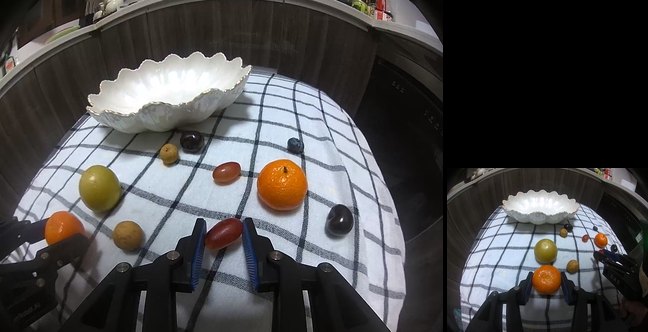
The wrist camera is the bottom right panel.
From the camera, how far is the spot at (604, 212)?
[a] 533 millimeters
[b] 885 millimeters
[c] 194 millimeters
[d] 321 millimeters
[a] 533 millimeters
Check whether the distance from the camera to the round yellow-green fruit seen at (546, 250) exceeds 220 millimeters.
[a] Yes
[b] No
[b] No
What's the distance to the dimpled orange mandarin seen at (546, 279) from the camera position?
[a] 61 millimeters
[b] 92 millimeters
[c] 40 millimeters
[b] 92 millimeters
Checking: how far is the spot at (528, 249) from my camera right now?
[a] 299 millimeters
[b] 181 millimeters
[b] 181 millimeters
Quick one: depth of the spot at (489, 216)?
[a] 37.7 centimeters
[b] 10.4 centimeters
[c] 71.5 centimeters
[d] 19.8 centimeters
[c] 71.5 centimeters
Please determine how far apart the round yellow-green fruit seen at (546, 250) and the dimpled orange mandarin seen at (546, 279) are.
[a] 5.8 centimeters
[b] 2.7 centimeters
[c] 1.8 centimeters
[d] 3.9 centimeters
[a] 5.8 centimeters
